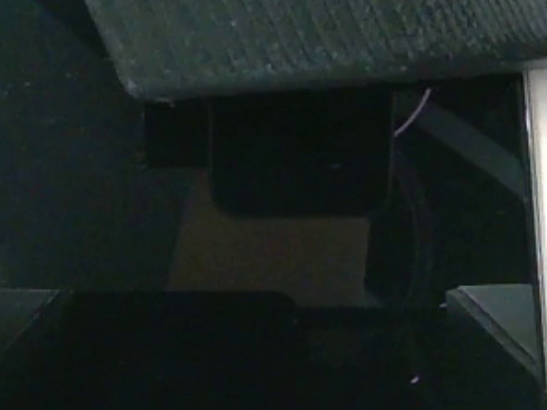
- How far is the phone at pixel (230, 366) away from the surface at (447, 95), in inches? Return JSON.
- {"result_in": 1.7}
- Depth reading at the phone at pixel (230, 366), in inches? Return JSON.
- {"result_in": 3.6}
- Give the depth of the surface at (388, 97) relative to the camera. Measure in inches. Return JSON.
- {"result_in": 3.3}
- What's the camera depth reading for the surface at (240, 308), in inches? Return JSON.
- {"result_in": 3.6}
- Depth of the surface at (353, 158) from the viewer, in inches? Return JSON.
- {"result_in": 3.3}
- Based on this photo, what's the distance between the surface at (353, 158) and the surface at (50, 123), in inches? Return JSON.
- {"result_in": 1.4}
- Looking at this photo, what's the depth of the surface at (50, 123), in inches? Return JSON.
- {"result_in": 3.5}
